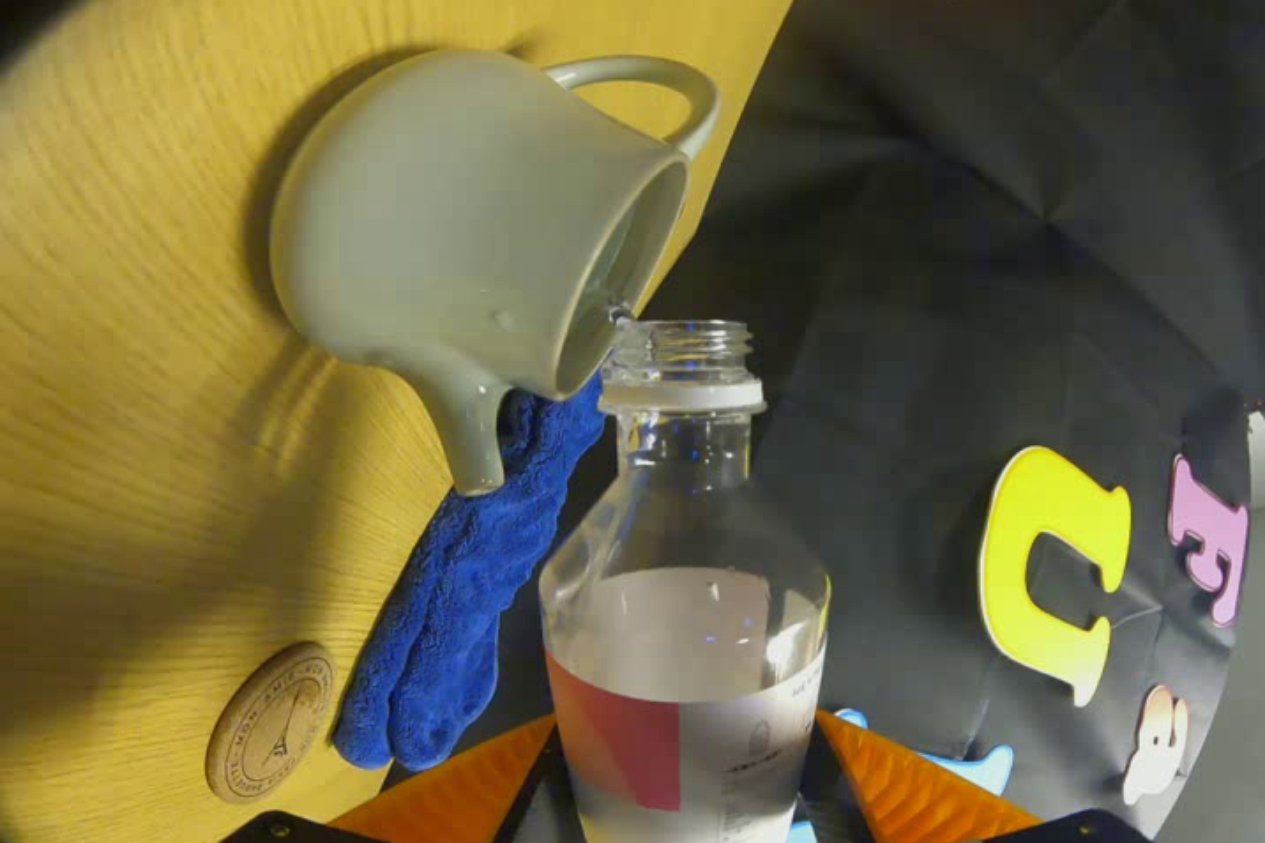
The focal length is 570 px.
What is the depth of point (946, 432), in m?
0.579
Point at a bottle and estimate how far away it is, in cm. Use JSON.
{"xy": [682, 585], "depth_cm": 9.4}
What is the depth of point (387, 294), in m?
0.065
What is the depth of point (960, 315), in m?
0.578
